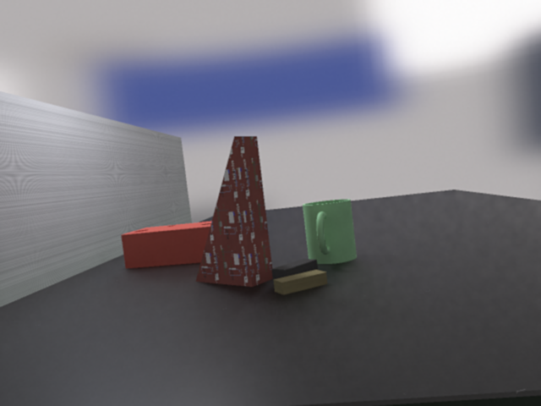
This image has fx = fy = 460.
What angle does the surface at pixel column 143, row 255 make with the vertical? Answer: 0°
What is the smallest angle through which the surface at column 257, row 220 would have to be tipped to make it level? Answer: 90°
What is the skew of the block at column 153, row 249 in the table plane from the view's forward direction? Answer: 78°
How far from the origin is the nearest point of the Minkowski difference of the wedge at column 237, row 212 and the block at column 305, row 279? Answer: 5 centimeters
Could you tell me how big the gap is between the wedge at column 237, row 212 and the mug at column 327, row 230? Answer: 7 centimeters
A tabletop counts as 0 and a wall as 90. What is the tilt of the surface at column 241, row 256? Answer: 90°
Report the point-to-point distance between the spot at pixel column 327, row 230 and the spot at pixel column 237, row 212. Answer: 15 centimeters
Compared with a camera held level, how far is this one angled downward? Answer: 3°
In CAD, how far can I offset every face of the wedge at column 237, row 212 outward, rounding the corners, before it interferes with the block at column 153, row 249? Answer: 11 centimeters
